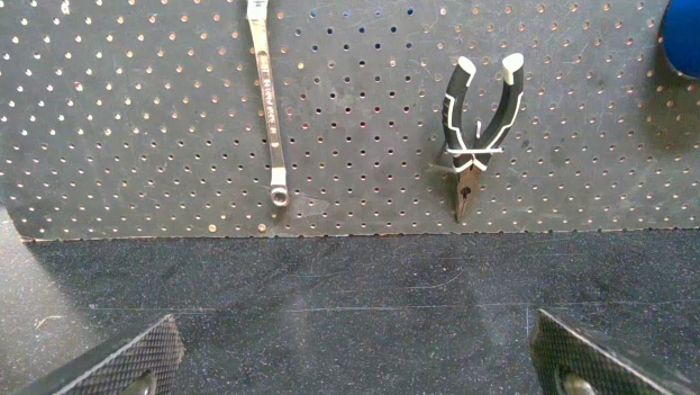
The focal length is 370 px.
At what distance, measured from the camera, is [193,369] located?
0.251 meters

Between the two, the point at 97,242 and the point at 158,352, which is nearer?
the point at 158,352

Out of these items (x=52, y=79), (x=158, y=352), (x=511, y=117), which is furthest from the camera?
(x=52, y=79)

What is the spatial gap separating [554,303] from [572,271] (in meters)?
0.052

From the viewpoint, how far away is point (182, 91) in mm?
314

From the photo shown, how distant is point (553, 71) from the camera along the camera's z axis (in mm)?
307

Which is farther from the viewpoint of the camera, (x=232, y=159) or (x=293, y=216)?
(x=293, y=216)

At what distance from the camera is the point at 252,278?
32.7cm

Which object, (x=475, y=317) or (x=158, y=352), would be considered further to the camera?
(x=475, y=317)

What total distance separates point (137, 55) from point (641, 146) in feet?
1.489

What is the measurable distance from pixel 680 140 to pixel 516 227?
161 millimetres

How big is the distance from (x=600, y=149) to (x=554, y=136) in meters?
0.047

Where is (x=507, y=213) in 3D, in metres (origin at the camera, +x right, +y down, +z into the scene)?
(0.158, 0.016, 0.368)

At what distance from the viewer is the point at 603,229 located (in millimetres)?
375

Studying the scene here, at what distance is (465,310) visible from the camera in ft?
0.955

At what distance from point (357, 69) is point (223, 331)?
23.7cm

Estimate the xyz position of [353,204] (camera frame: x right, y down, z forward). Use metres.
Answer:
(0.003, 0.007, 0.362)

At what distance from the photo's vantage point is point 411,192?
0.357 meters

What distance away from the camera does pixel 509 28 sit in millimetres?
293

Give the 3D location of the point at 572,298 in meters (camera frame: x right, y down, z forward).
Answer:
(0.184, 0.083, 0.300)

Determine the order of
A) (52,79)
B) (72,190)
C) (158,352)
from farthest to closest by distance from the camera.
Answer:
(72,190), (52,79), (158,352)

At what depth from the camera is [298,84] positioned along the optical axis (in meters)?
0.311

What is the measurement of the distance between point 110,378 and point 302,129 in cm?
27.3
